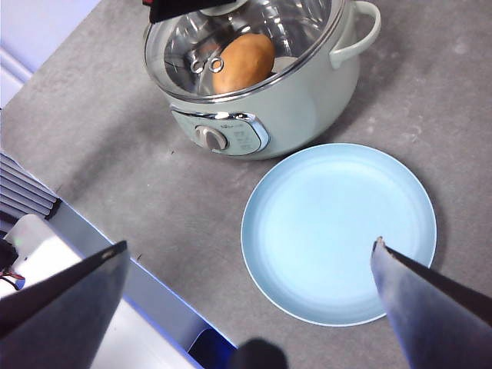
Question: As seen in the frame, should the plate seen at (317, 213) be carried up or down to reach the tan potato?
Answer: up

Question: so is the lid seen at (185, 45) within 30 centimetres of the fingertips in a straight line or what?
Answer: nope

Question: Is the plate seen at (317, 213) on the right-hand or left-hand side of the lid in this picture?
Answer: right

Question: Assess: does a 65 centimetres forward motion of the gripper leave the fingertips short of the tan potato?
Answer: nope

